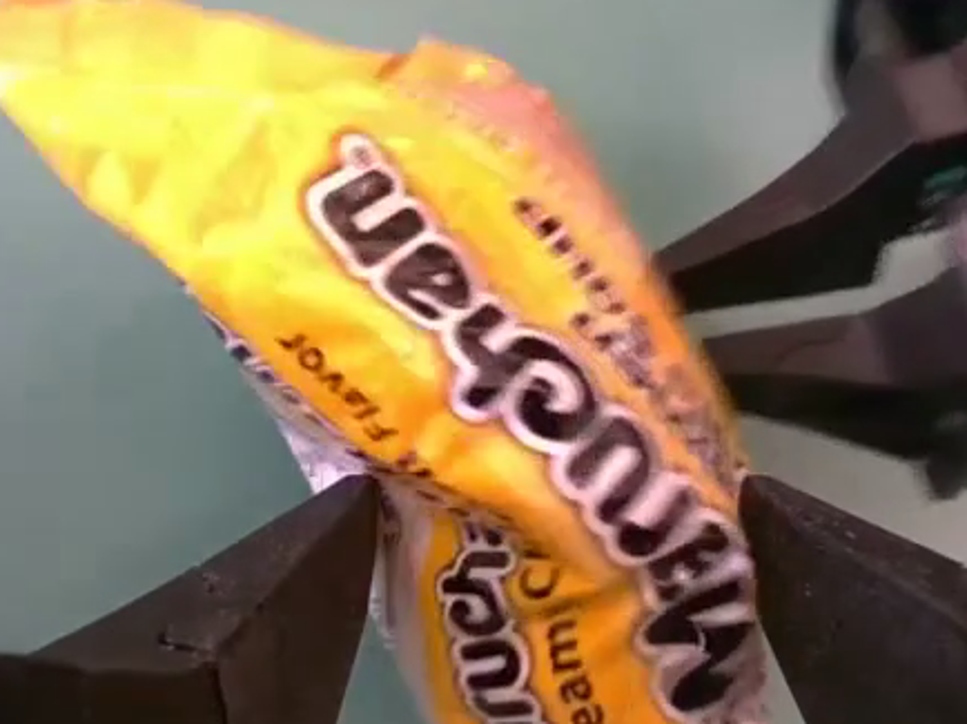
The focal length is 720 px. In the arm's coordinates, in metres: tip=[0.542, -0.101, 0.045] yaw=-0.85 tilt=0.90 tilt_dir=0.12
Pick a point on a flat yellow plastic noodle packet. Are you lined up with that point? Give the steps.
Flat yellow plastic noodle packet: pixel (511, 397)
Going straight down, the gripper lands at: (560, 507)
Offset right in the picture ≈ -0.021 m
Offset up in the picture ≈ 0.009 m
Picture right, in the arm's axes = (cos(yaw), sin(yaw)) = (cos(-0.85), sin(-0.85)) = (0.660, -0.751)
Picture up, in the arm's axes = (-sin(yaw), cos(yaw)) = (0.751, 0.660)
Move = offset right × picture right + offset up × picture up = -0.021 × (0.660, -0.751) + 0.009 × (0.751, 0.660) = (-0.007, 0.022) m
New position = tip + move = (0.542, -0.101) + (-0.007, 0.022) = (0.535, -0.079) m
Distance to move = √((-0.007)² + 0.022²) = 0.023 m
Lined up (within 0.02 m)? 0.023 ≥ 0.02, so no
